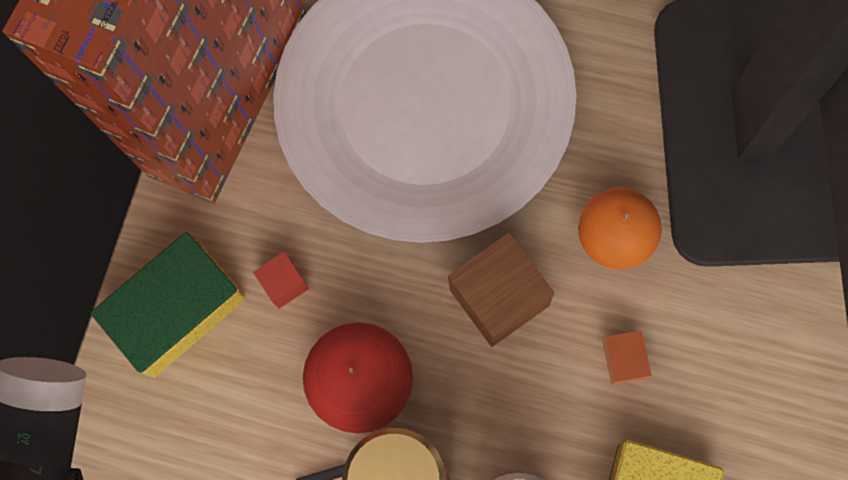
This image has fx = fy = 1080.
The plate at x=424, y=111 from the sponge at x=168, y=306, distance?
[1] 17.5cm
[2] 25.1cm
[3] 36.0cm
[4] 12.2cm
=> 2
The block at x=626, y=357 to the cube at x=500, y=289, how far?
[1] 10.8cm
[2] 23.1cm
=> 1
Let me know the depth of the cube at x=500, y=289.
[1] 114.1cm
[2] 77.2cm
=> 2
